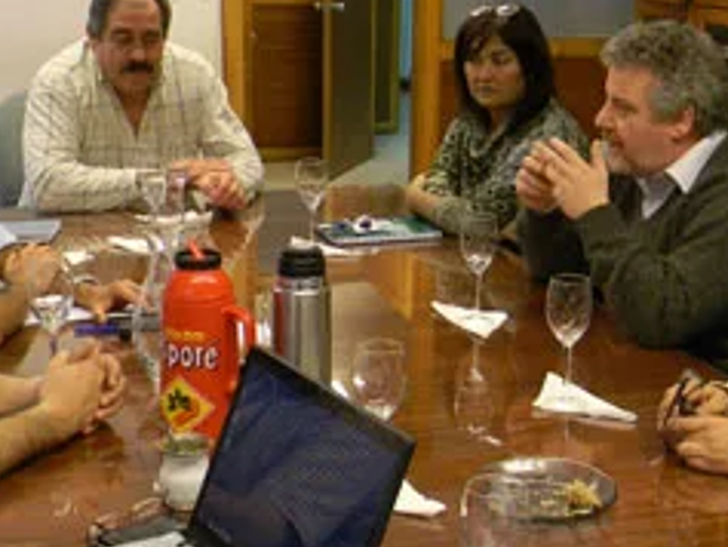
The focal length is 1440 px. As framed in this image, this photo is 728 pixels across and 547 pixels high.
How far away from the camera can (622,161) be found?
2695 mm

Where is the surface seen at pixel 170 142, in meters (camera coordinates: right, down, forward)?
(-0.51, -0.35, 3.87)

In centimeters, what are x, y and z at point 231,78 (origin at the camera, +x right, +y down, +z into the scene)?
(-48, -71, 527)

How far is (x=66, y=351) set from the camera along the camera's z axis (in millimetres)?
2093

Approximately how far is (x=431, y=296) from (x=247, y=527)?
1.29 meters

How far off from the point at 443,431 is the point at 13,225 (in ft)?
5.24

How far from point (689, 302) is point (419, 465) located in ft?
2.39

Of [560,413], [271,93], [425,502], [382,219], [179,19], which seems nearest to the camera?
[425,502]

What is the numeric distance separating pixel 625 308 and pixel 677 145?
0.38 meters

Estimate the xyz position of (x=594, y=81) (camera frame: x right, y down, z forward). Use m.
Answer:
(0.95, -0.79, 5.89)

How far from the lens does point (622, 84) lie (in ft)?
8.56

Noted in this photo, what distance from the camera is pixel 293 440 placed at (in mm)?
1404

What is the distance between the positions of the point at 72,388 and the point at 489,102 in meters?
1.76

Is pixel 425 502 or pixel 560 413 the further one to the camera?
pixel 560 413

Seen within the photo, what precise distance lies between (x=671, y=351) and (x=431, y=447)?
0.64 m

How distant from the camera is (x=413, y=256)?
2.99 meters

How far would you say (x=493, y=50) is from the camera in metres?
3.35

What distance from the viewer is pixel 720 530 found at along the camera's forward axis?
1653 mm

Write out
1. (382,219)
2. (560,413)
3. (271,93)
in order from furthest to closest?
1. (271,93)
2. (382,219)
3. (560,413)

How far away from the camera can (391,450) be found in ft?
4.17

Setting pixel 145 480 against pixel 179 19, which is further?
pixel 179 19

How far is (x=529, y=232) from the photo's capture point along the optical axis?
9.43 feet

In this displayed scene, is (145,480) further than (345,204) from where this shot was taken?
No
